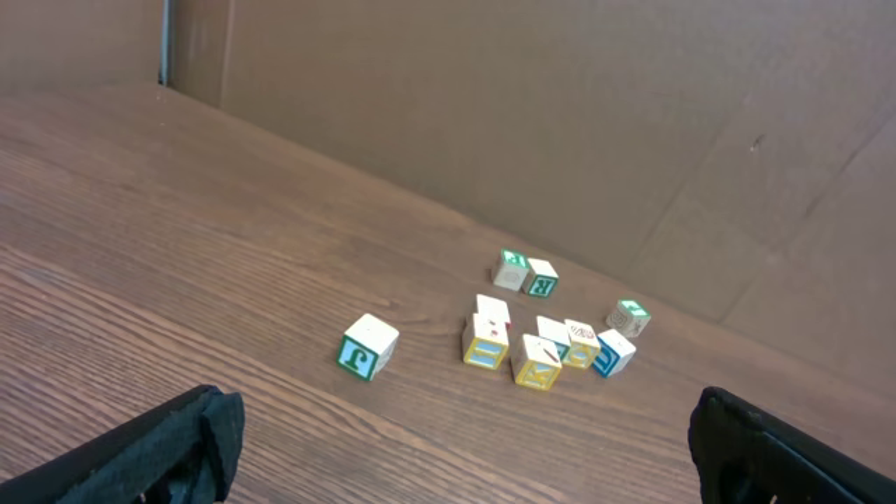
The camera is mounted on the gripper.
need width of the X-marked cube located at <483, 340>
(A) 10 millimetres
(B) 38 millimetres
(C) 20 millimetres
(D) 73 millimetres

B

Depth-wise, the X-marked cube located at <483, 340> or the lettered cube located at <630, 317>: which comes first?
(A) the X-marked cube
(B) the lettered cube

A

